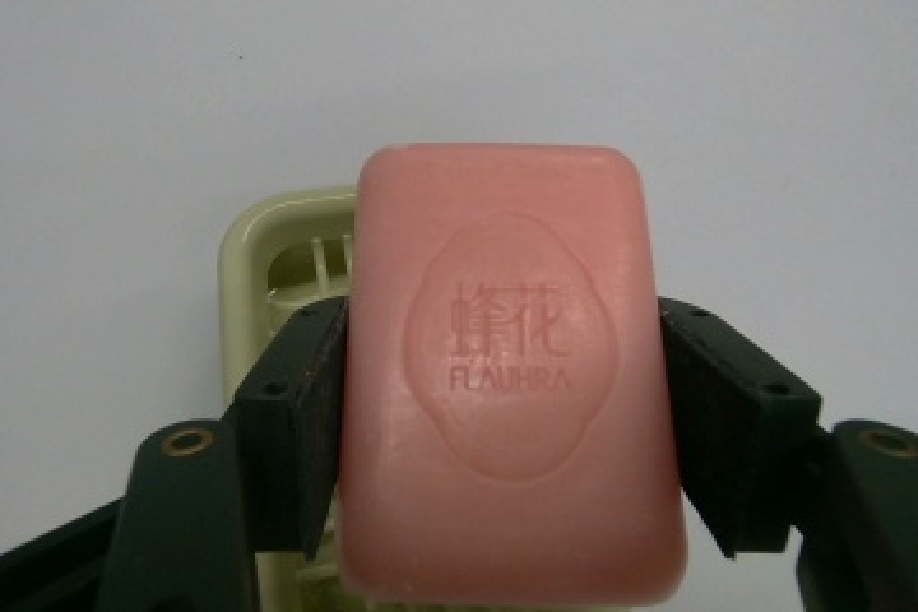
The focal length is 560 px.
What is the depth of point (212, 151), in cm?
19.3
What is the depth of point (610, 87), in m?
0.22
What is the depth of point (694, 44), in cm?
23.3
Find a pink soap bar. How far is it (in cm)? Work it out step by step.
Location: (511, 383)
Edge pixels: (348, 374), (661, 374)
Size in the image = 661 - 348 = 313 px
True size ~ 4.4 cm
Depth = focal length * true size / size in the image = 560 * 4.4 / 313 = 7.9 cm
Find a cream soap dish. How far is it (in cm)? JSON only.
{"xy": [281, 251], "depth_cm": 15.3}
